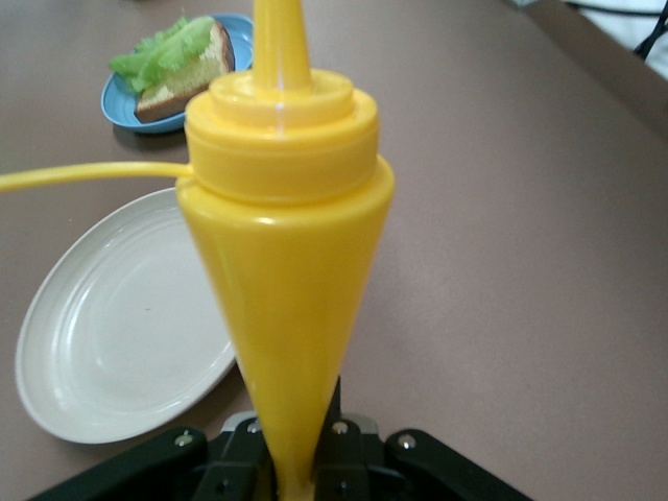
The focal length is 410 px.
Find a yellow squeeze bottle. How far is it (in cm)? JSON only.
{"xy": [284, 200], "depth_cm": 6.9}
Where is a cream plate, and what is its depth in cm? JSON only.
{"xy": [123, 339], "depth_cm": 29.7}
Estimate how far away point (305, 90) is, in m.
0.070
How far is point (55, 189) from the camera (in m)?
0.437
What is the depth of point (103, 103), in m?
0.454
